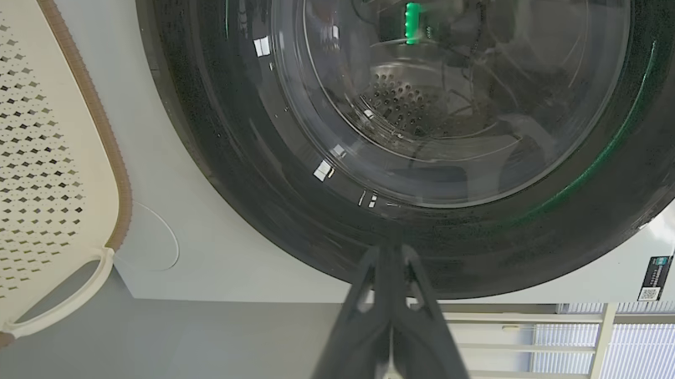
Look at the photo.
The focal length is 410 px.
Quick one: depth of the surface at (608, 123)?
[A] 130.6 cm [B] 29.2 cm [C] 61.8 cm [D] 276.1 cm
B
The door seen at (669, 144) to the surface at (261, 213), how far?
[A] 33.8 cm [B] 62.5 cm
A
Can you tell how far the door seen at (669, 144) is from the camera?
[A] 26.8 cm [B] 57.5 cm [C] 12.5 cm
A
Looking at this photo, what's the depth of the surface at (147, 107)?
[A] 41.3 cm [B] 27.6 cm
A
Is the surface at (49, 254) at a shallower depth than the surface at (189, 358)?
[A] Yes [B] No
A
